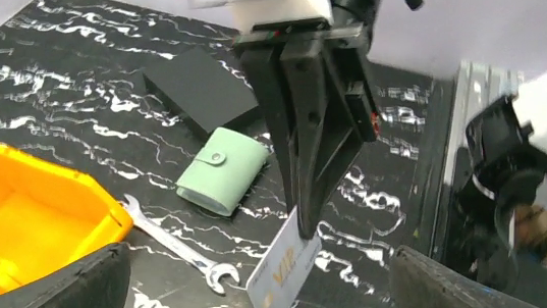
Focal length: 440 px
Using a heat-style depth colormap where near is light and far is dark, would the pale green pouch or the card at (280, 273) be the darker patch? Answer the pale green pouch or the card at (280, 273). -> The pale green pouch
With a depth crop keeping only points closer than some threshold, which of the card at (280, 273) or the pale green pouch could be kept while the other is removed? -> The card
